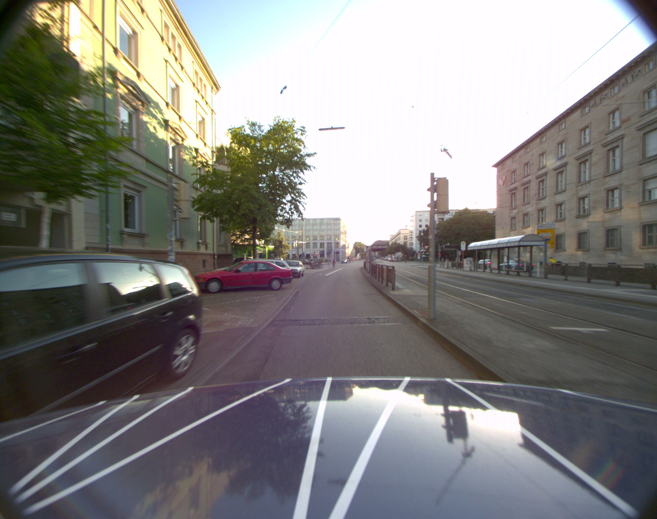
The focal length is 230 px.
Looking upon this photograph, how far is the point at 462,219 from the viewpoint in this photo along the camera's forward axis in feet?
253

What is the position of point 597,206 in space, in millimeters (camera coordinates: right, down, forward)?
(30042, -6271, 25877)

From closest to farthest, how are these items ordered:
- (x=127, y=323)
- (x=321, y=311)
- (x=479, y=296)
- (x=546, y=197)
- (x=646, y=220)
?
1. (x=127, y=323)
2. (x=321, y=311)
3. (x=479, y=296)
4. (x=646, y=220)
5. (x=546, y=197)

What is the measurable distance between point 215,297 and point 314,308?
4577 millimetres

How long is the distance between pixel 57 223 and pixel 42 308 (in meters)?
9.26

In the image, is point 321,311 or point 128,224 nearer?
point 321,311

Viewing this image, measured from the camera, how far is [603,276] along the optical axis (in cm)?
1154

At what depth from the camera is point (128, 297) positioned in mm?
2940

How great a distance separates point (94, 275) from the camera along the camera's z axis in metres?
2.05

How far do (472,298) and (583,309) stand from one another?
3.10 meters

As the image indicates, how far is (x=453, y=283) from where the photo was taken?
15.0 metres

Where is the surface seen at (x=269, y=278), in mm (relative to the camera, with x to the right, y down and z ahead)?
(-2850, 763, 10893)

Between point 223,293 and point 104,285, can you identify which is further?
point 223,293

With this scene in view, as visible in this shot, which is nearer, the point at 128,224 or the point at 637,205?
the point at 128,224

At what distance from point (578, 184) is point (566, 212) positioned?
362 cm

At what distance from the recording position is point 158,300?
2681 millimetres

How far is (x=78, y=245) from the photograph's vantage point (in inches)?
322

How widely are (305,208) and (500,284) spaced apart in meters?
14.0

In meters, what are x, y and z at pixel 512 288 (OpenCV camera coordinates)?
(10.09, 1.46, 12.73)

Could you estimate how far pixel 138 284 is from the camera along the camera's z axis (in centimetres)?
247

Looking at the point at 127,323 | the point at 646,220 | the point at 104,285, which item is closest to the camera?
the point at 104,285

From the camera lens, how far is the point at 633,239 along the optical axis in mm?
22372

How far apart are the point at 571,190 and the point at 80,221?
149 ft
